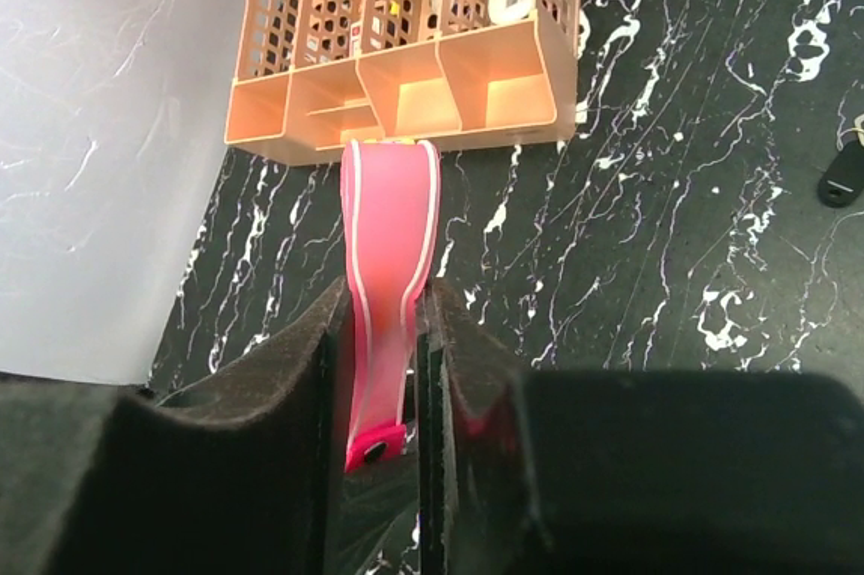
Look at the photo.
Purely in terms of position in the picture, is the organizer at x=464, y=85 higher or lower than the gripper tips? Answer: higher
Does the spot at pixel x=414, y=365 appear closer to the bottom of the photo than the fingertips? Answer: yes
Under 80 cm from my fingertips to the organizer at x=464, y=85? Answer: yes
